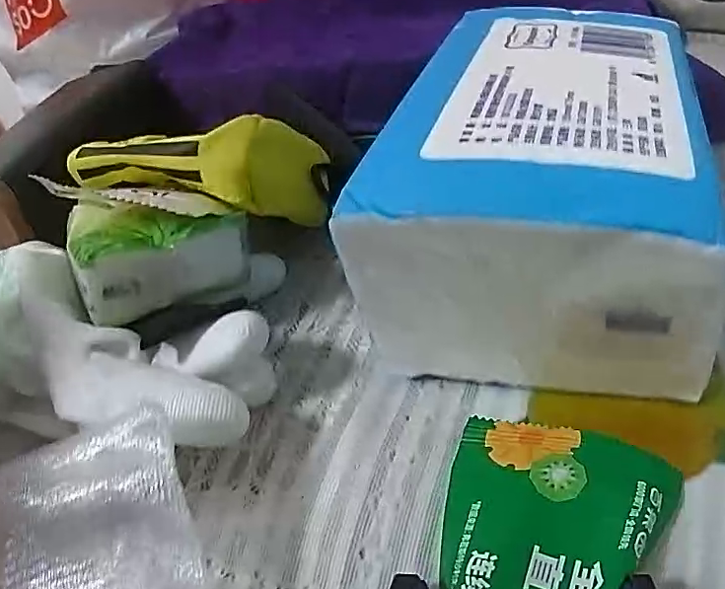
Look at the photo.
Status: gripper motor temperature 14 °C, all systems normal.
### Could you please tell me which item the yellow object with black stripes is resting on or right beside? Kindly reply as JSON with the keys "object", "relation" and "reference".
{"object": "yellow object with black stripes", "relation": "next to", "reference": "small green and white pack"}

### Tell me the distance between the camera and the blue tissue pack @ column 540, row 202. Use cm. Digits only.
12.1

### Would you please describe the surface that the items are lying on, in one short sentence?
The items are lying on a pale surface with grey streaks and markings.

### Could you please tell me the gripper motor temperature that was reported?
The reported gripper motor temperature is 14 °C.

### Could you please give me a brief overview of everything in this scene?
This is a cluttered surface with a large blue and white pack on the right and a green packet with a kiwi slice picture in front of it. On the left are white gloves, a small green and white pack, and a yellow item with black stripes. Purple material is visible at the back, with a shiny translucent wrapper at the lower left.

